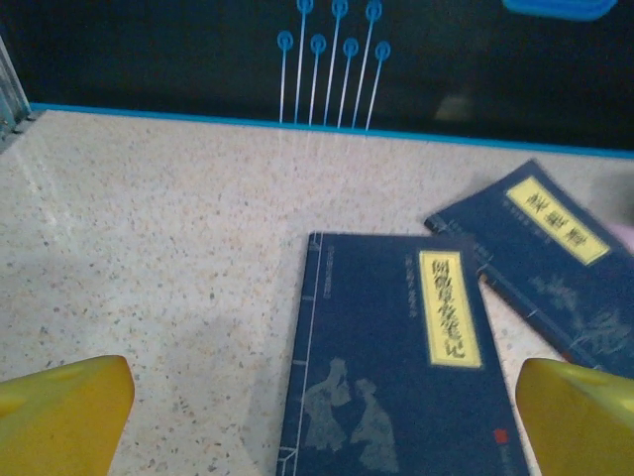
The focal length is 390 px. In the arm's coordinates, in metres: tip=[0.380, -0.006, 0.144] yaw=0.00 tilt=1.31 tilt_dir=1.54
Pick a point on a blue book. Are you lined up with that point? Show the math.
Blue book: at (396, 367)
Where the gripper would land if lowered straight down: below the image
Gap right in the image ≈ 0.060 m
Gap up in the image ≈ 0.076 m
Image right, in the arm's axes = (cos(yaw), sin(yaw)) = (cos(0.00), sin(0.00)) = (1.000, 0.000)
Image up, in the arm's axes = (-sin(yaw), cos(yaw)) = (0.000, 1.000)
Move = gap right · image right + gap up · image up = 0.060 · (1.000, 0.000) + 0.076 · (0.000, 1.000) = (0.060, 0.076) m
Target = tip + move = (0.380, -0.006) + (0.060, 0.076) = (0.440, 0.070) m
Distance to move = √(0.060² + 0.076²) = 0.097 m
Lined up (within 0.02 m)? 0.097 ≥ 0.02, so no
